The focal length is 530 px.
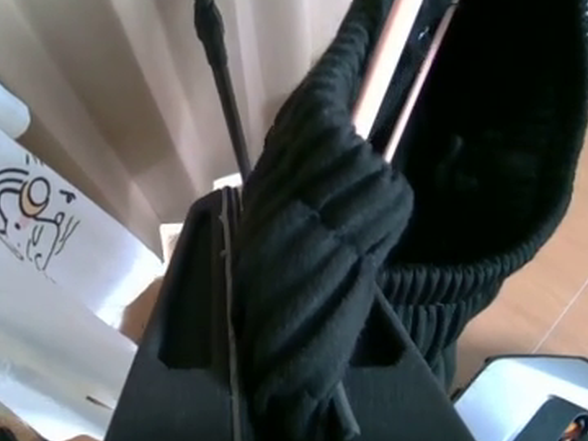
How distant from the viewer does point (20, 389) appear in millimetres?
370

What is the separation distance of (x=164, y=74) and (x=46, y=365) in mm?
683

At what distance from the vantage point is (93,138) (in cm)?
92.2

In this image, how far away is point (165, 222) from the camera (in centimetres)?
131.6

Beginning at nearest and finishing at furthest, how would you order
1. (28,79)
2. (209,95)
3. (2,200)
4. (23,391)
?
(23,391) < (2,200) < (28,79) < (209,95)

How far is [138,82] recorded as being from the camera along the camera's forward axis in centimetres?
92.3

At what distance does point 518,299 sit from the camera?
129.5cm

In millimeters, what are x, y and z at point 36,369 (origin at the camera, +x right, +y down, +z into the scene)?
(-198, 115, 383)

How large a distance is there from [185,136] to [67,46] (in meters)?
0.385

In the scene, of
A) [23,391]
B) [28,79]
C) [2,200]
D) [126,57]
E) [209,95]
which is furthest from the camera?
[209,95]

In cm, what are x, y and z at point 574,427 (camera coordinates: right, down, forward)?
(48.0, 36.0, 98.5)

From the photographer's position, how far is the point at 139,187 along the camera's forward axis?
1127 mm

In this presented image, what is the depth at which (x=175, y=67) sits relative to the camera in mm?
971

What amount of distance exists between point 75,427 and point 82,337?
0.081m

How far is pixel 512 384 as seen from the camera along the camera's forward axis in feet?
3.192

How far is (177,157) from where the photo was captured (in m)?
1.164

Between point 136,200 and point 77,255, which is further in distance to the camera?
point 136,200

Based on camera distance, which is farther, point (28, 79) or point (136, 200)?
point (136, 200)

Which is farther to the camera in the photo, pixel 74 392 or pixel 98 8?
pixel 98 8

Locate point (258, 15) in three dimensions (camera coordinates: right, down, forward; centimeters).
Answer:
(-7.0, -39.3, 102.2)

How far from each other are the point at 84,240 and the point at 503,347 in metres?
0.947

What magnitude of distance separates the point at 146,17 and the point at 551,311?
1066 millimetres

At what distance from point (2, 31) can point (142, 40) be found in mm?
260
